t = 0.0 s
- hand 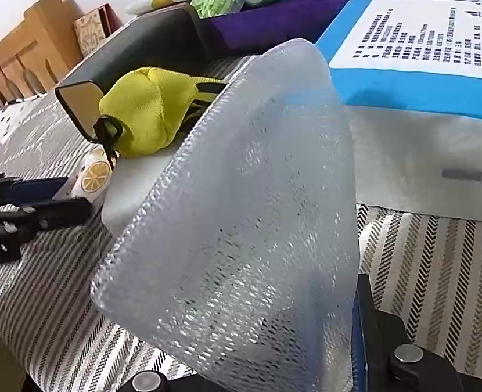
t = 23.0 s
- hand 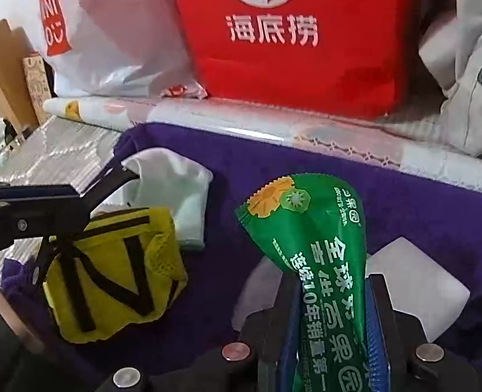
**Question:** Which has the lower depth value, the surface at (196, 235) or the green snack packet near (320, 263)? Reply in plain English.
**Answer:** Between the green snack packet near (320, 263) and the surface at (196, 235), the nearer to the camera turns out to be the green snack packet near (320, 263).

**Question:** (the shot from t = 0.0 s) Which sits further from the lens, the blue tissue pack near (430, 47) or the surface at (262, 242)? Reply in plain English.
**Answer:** As for the surface at (262, 242) and the blue tissue pack near (430, 47), the farther away is the blue tissue pack near (430, 47).

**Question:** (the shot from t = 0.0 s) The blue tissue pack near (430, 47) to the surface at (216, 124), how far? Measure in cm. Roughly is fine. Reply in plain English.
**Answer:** The surface at (216, 124) lies at a distance from the blue tissue pack near (430, 47) of about 10 cm.

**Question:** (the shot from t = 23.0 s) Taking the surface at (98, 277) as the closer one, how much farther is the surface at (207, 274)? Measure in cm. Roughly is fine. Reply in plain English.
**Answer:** Measured from the camera, the surface at (207, 274) sits behind the surface at (98, 277) by 3 cm.

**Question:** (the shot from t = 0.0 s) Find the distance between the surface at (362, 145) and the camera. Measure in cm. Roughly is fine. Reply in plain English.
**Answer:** The range from the camera to the surface at (362, 145) is 12 cm.

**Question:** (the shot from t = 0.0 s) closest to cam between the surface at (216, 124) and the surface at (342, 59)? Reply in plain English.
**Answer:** For the surface at (216, 124) versus the surface at (342, 59), closer to the camera is the surface at (216, 124).

